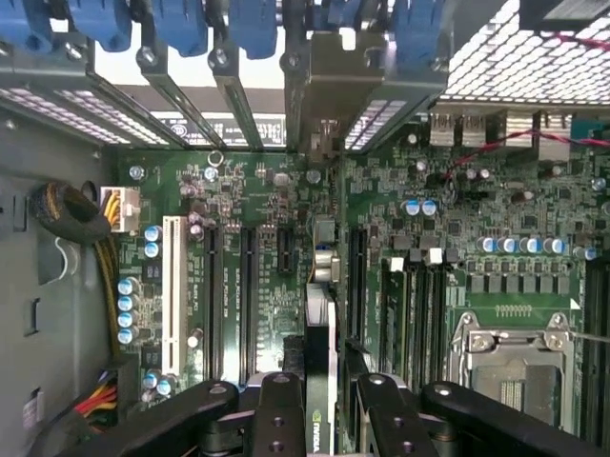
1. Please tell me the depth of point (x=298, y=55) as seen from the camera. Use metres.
approximately 0.106m
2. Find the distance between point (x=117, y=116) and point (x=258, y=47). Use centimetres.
approximately 7.9cm
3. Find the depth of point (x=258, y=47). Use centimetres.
approximately 9.9cm
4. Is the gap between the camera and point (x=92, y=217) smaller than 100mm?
no
